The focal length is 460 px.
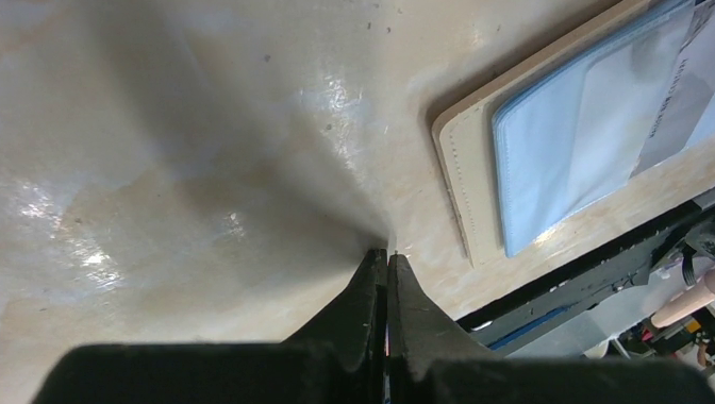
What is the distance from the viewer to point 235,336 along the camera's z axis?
0.485ft

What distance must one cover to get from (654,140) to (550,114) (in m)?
0.09

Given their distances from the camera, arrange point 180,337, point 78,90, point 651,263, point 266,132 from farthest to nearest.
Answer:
1. point 651,263
2. point 180,337
3. point 266,132
4. point 78,90

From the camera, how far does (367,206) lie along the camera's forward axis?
0.12 m

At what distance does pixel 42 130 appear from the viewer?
7.0 cm

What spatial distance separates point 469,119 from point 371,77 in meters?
0.03

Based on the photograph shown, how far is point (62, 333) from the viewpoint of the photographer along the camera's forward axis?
107 mm

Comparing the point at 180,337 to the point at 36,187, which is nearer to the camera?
the point at 36,187

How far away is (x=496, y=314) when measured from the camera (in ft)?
0.96

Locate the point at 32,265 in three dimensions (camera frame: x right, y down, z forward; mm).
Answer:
(-60, 12, 89)

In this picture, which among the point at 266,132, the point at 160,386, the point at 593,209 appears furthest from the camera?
the point at 593,209

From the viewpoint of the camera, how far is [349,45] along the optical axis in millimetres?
82

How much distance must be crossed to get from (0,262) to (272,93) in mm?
57

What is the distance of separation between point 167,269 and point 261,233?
22 millimetres

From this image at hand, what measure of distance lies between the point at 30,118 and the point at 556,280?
12.06 inches

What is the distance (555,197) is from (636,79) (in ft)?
0.17

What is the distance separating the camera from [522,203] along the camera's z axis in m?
0.16

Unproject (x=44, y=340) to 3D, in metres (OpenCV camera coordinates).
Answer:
(-0.071, 0.031, 0.107)

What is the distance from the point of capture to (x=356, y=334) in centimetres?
8.2

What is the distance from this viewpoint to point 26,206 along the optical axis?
0.257 ft

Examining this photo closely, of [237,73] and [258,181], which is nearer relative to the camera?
[237,73]

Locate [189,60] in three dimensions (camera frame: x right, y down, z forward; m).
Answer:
(-0.025, -0.022, 0.071)

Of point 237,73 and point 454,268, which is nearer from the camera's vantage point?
point 237,73
